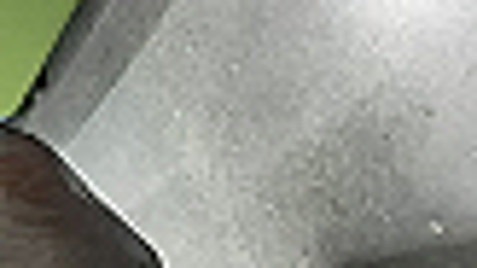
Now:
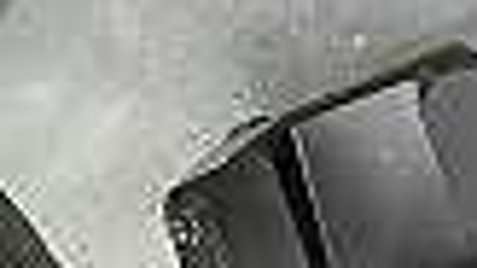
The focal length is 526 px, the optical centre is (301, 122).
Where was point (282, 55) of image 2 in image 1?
[353, 222]
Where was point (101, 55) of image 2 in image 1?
[171, 183]
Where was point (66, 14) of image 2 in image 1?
[142, 139]
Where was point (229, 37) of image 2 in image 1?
[300, 195]
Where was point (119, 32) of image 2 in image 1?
[190, 166]
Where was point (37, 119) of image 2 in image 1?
hidden
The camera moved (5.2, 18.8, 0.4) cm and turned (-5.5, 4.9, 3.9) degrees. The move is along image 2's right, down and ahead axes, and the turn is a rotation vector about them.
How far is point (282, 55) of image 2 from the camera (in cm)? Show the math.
Same point in image 1: (353, 222)
Lens distortion: small
Without the rotation = (353, 222) rotated by (5.5, -4.9, -3.9) degrees = (312, 168)
Parallax in y = 168 - 55 = 113 px
Pixels from centre = 168 - 122 = 46 px
Depth = (focal length · move down - pixels from centre · move ahead) / parallax = (526 · 18.8 - 46 · 0.4) / 113 = (9888.8 - 18.4) / 113 = 9870.4 / 113 = 87.3 cm
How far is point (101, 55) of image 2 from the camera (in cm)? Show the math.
Same point in image 1: (171, 183)
Lens distortion: small
Without the rotation = (171, 183) rotated by (5.5, -4.9, -3.9) degrees = (126, 144)
Parallax in y = 144 - 55 = 89 px
Pixels from centre = 144 - 122 = 22 px
Depth = (focal length · move down - pixels from centre · move ahead) / parallax = (526 · 18.8 - 22 · 0.4) / 89 = (9888.8 - 8.8) / 89 = 9880 / 89 = 111.0 cm
